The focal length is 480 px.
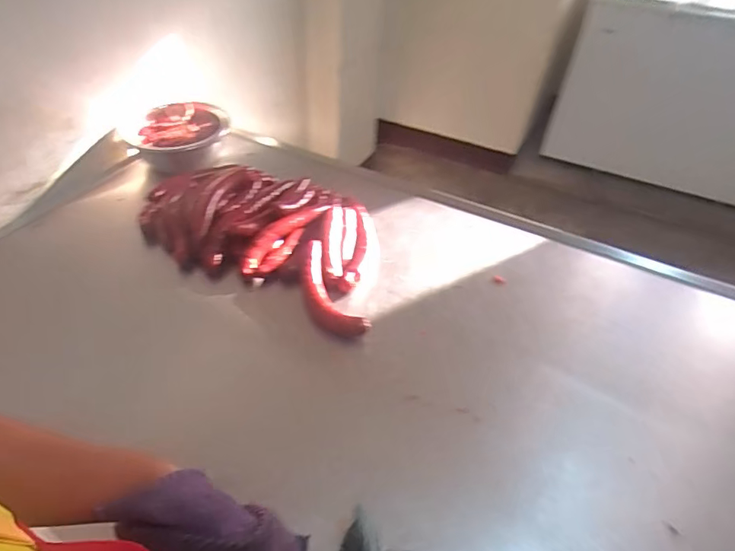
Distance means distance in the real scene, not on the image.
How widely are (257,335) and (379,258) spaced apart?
0.328m

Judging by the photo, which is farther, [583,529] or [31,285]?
[31,285]

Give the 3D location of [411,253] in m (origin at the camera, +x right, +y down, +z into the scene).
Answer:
(0.101, -0.052, 1.152)

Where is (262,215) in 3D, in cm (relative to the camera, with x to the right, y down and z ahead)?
(-24.3, -13.6, 108.5)

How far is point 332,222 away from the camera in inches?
42.22

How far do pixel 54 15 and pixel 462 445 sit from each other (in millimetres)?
974

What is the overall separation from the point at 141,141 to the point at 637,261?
1.300 meters

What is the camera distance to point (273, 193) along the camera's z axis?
112.9 centimetres

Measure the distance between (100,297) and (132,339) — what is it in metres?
0.160

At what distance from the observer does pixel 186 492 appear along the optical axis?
17.44 inches

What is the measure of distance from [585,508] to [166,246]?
0.965m

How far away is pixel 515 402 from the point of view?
837 mm

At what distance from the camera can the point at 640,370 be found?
919 mm

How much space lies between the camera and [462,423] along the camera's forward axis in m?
0.815

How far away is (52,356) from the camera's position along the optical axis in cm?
98.7

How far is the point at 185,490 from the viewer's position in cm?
44.3

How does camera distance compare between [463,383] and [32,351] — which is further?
[32,351]

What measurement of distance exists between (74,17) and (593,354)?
110.7 centimetres

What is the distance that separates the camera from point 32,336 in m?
1.005

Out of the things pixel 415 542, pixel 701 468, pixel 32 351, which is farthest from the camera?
pixel 32 351

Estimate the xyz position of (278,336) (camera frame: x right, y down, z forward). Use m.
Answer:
(-0.182, 0.123, 0.950)

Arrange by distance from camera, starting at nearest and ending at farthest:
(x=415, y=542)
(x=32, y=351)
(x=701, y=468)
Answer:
(x=415, y=542) → (x=701, y=468) → (x=32, y=351)

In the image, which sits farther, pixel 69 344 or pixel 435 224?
pixel 435 224
